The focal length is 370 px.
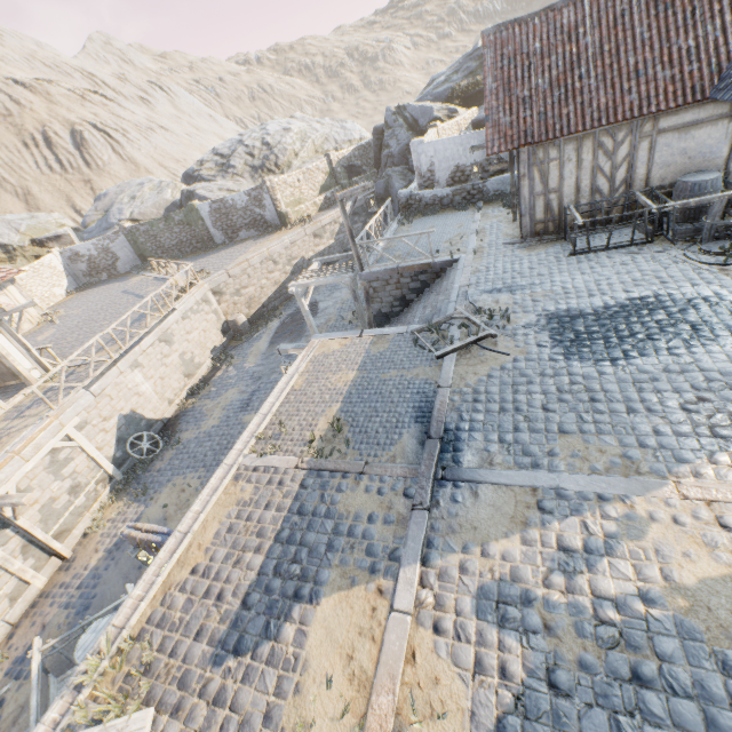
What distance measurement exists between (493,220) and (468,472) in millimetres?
12673

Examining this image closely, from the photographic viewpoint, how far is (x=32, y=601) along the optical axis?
10.5m

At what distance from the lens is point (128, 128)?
53562 mm

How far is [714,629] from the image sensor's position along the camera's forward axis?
3734 millimetres

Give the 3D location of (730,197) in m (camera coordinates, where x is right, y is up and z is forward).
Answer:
(8.88, 4.11, 8.92)

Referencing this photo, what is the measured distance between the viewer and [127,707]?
4.46 metres

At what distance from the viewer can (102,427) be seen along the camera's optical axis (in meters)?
13.3

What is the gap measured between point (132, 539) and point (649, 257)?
13830 millimetres

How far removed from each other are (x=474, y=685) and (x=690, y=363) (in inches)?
249

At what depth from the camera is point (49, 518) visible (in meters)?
11.3

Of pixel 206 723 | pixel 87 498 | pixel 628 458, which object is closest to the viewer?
pixel 206 723

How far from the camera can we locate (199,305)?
19.3 meters

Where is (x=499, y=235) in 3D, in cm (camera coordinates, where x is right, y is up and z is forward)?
(502, 493, 1378)

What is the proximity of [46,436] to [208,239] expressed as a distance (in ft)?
65.2

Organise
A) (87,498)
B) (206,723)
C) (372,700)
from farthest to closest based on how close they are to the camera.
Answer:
(87,498) > (206,723) > (372,700)

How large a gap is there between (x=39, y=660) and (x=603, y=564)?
32.9 ft

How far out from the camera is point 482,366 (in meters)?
8.02

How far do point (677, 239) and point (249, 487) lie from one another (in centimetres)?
1222

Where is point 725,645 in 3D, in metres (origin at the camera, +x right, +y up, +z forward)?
(3.56, -2.77, 3.62)

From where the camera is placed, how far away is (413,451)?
671 centimetres

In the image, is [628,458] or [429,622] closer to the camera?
[429,622]

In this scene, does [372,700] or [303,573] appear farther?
[303,573]

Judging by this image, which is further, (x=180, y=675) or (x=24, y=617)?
(x=24, y=617)
